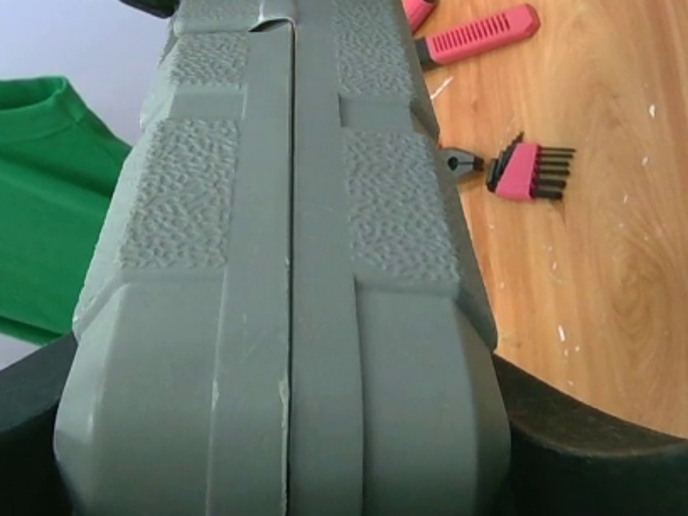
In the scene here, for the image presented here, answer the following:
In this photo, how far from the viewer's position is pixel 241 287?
0.066 m

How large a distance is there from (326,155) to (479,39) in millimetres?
407

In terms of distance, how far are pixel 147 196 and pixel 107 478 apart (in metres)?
0.047

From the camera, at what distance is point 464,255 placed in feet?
0.251

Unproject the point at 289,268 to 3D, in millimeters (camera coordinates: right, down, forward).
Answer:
(-6, 1, 68)

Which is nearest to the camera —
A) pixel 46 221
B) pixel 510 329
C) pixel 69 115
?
pixel 510 329

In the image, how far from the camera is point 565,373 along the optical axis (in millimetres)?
364

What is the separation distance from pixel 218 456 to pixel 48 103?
448mm

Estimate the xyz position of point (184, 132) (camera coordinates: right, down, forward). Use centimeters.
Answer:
(-2.0, -1.6, 8.2)

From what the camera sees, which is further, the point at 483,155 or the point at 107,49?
the point at 107,49

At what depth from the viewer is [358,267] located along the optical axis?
7.0 cm

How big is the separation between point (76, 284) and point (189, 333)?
0.525 metres

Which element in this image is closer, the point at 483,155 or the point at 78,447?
the point at 78,447

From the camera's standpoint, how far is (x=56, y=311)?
1.866 feet

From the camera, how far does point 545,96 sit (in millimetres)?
410

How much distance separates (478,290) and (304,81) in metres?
0.040

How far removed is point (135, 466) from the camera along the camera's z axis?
0.032 m

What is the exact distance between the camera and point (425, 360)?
0.063 m

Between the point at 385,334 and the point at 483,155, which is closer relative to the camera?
the point at 385,334

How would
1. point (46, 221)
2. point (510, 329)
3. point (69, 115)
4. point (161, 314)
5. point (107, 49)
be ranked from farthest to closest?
point (107, 49) > point (46, 221) > point (69, 115) > point (510, 329) > point (161, 314)

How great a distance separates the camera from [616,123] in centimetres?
36.3

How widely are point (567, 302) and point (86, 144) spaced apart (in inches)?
13.08

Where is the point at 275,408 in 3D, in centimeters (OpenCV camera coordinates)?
(-0.6, 1.3, 5.7)
